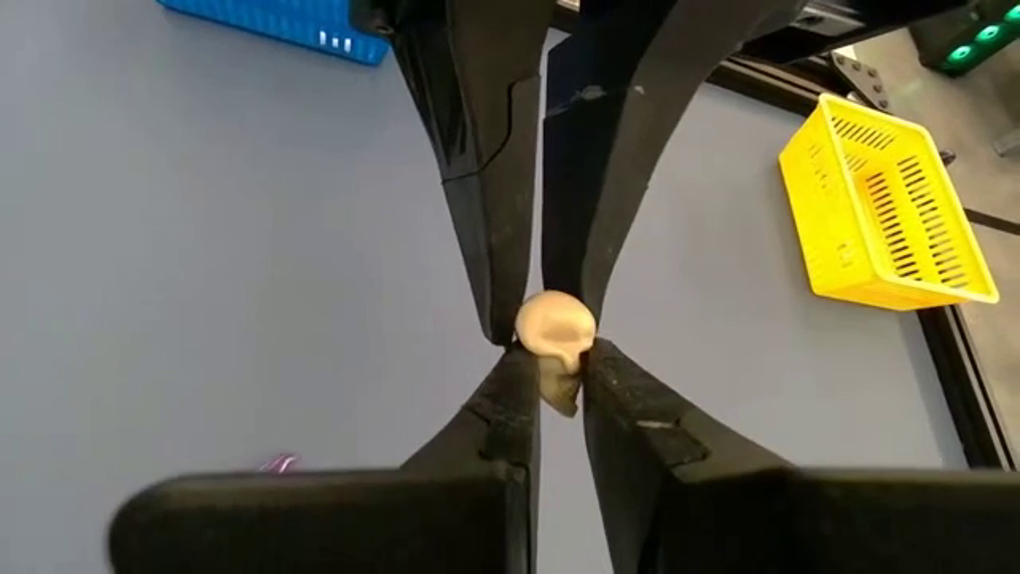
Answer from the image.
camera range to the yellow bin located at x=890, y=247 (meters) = 0.41
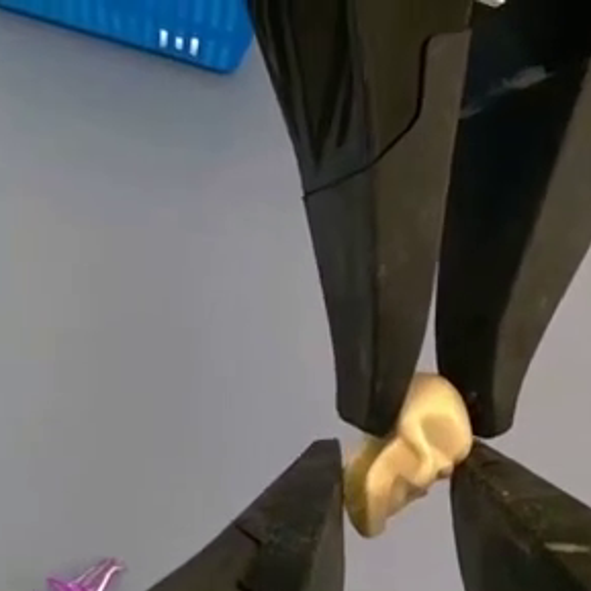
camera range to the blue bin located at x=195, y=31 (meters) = 0.30
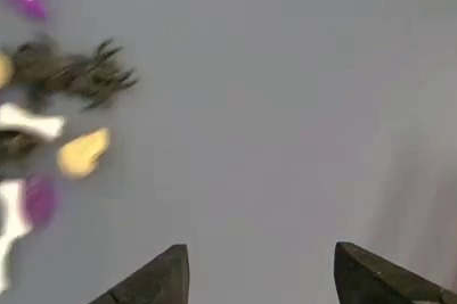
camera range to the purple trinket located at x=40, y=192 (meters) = 0.17
